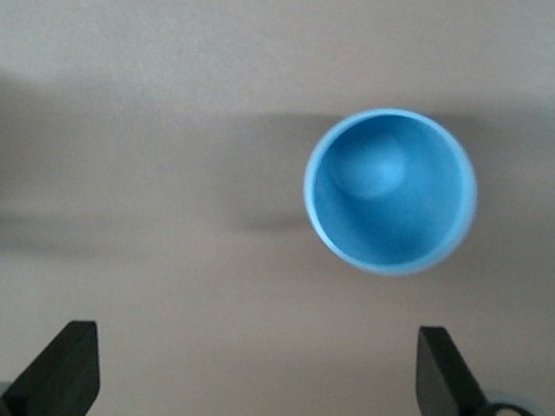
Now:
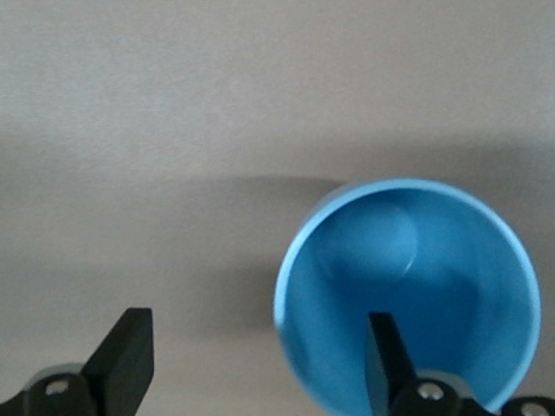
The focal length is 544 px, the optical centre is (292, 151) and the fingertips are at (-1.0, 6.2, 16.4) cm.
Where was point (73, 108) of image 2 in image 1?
[149, 62]
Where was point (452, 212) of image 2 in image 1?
[424, 138]
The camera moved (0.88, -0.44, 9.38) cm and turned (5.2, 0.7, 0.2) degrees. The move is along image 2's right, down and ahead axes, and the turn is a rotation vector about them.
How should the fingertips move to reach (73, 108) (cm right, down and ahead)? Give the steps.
In image 1: (149, 62)
Lens distortion: small
Without the rotation = (149, 62) rotated by (-5.2, -0.7, -0.2) degrees = (143, 112)
Shift in x = 143 − 73 = 70 px
Pixels from centre = 143 − 292 = -149 px
Depth = (focal length × move right − pixels from centre × move ahead) ÷ shift = (544 × 0.88 − (-149) × 9.38) ÷ 70 = (478.72 − (-1397.62)) ÷ 70 = 1876.34 ÷ 70 = 26.8 cm
Right of the camera = (x − centre x) × depth ÷ focal length = (73 − 292) × 26.8 ÷ 544 = -10.8 cm
Down from the camera = (y − centre y) × depth ÷ focal length = (108 − 151) × 26.8 ÷ 544 = -2.1 cm
Offset = (right, down, depth) − fingertips = (-10.8, -2.1, 26.8) − (-1.0, 6.2, 16.4) = (-9.8, -8.3, 10.4) cm
Would closing now pinch that exact spot? no
